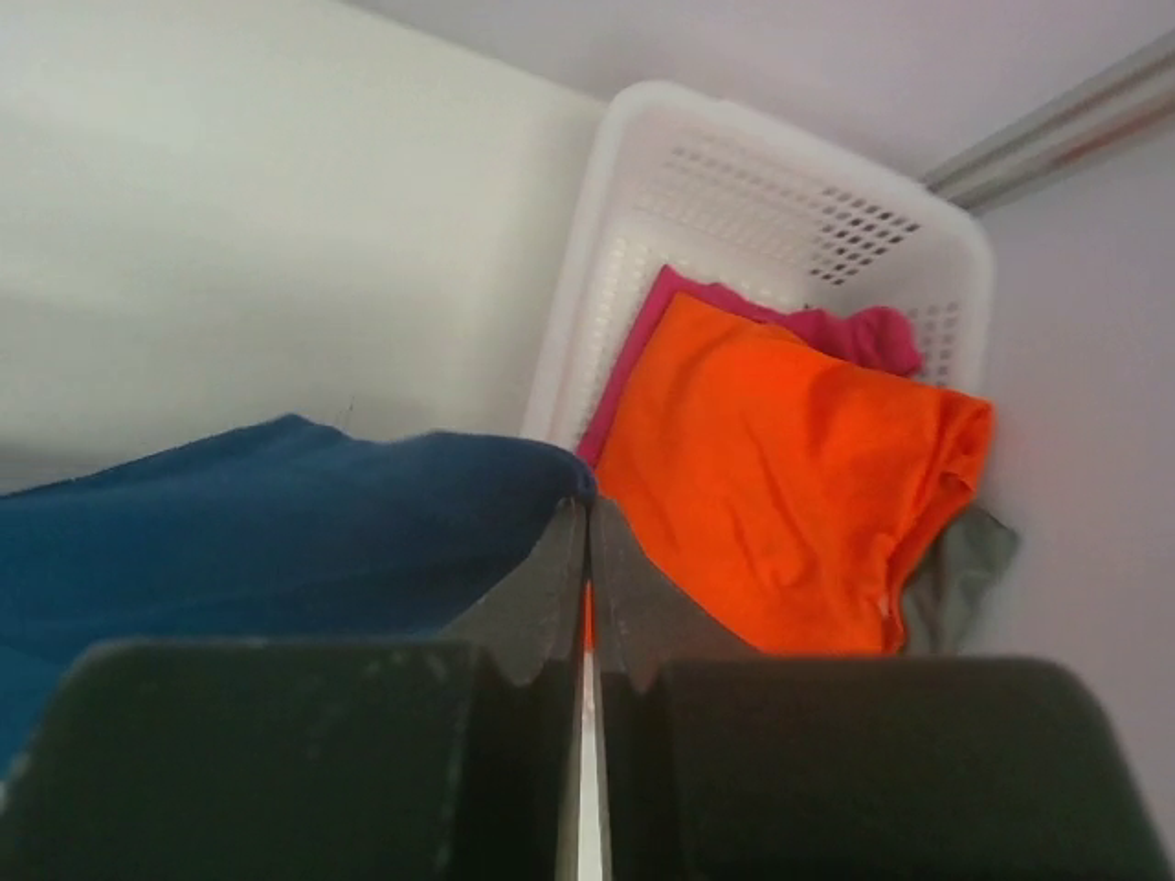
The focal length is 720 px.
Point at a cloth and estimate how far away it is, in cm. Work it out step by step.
Pixel: (784, 476)
Edge pixels: (612, 431), (928, 545)
Apparent size = √((928 - 612)² + (545 - 431)²) = 336 px
Actual size ≈ 19.6 cm
Depth = focal length × actual size / apparent size = 720 × 19.6 / 336 = 42.0 cm
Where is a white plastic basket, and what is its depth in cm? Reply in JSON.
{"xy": [707, 188], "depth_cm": 45.7}
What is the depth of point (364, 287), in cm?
43.4
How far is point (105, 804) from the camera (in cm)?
3.0
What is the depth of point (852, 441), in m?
0.441
